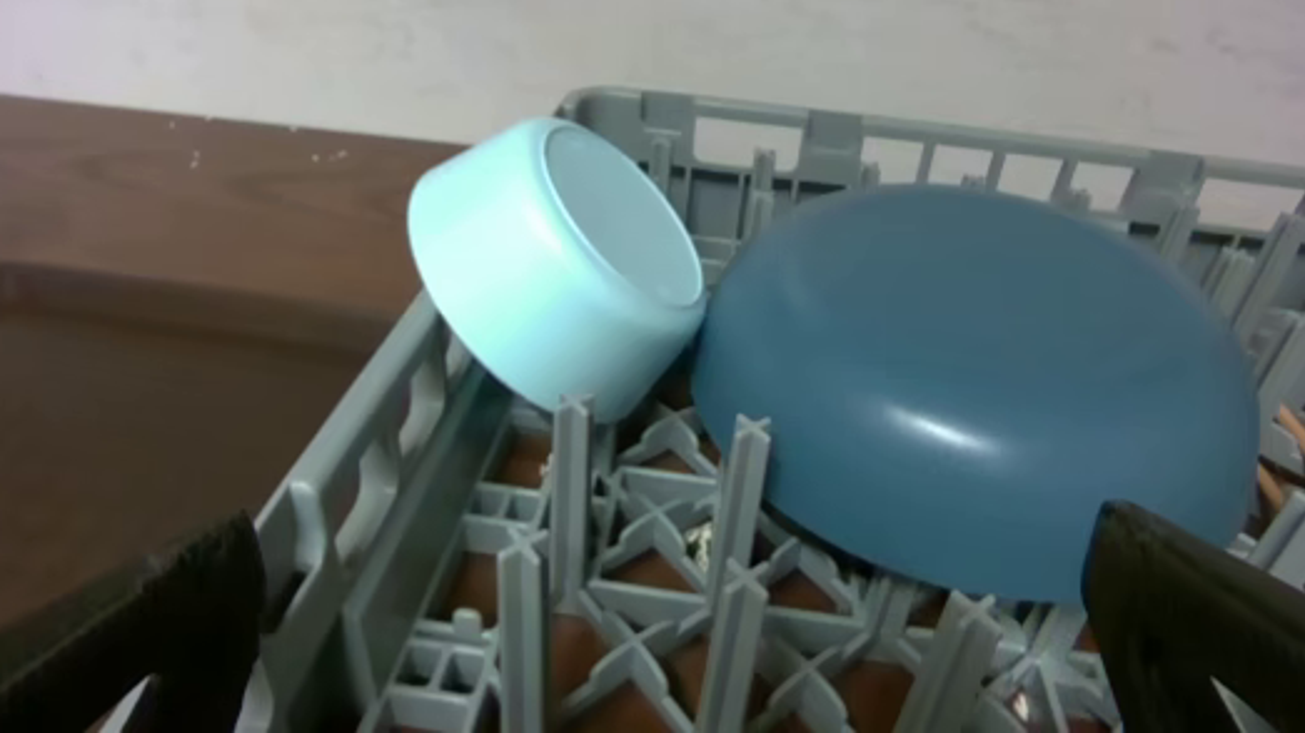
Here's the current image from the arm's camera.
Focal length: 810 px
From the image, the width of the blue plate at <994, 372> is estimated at 178 mm.
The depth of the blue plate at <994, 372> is 241 mm.
